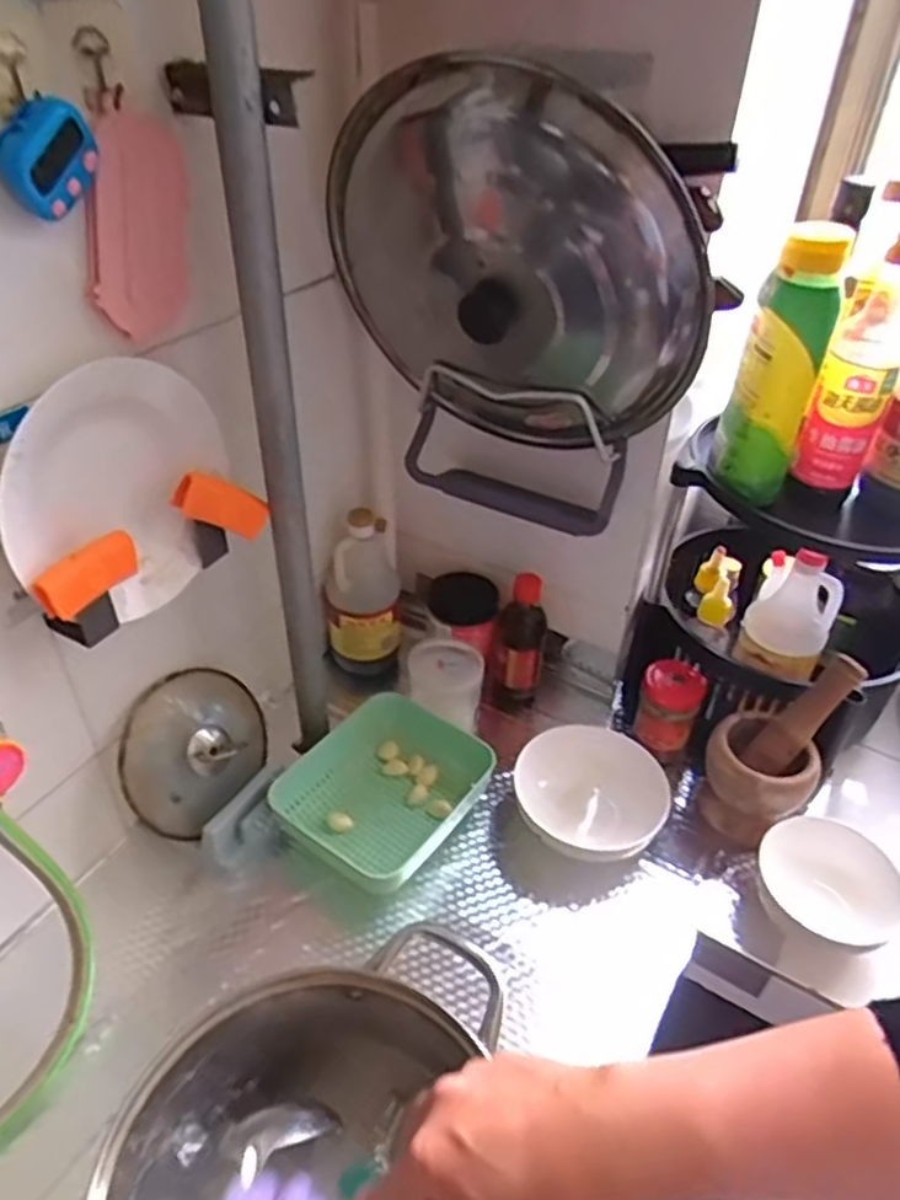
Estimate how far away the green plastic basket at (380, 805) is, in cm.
81.4
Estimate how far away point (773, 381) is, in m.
0.67
